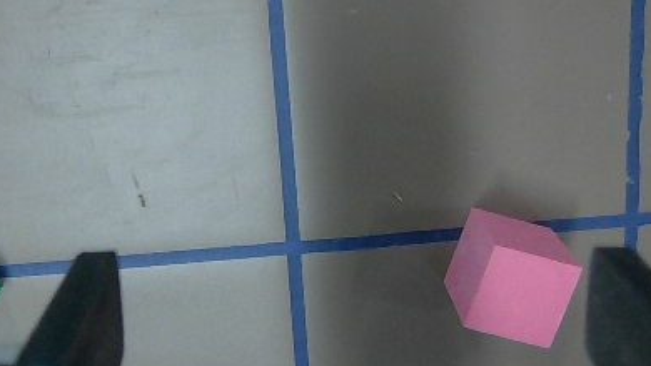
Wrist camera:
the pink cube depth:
0.488 metres.
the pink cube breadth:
0.079 metres.
